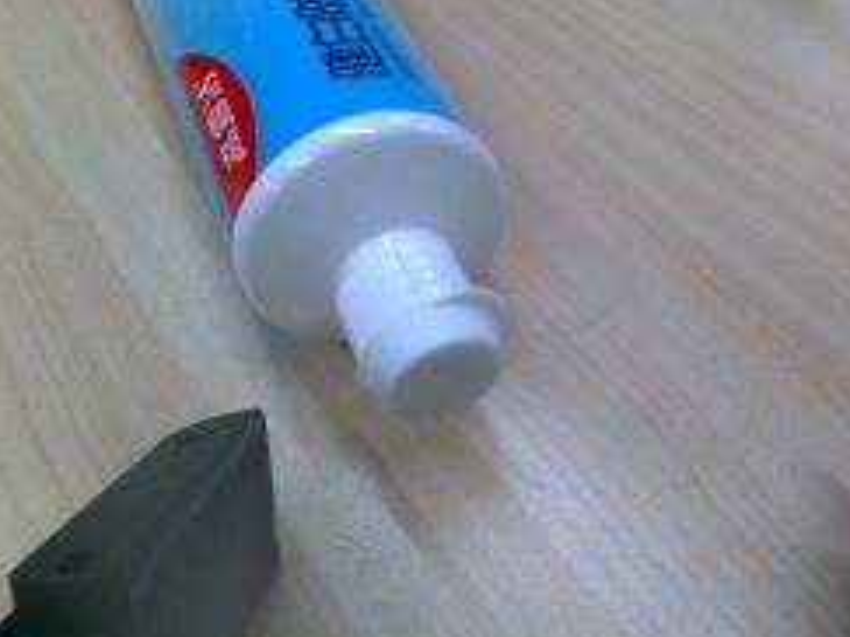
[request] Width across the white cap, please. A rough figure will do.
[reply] To grasp the white cap, the gripper must open about 2 cm.
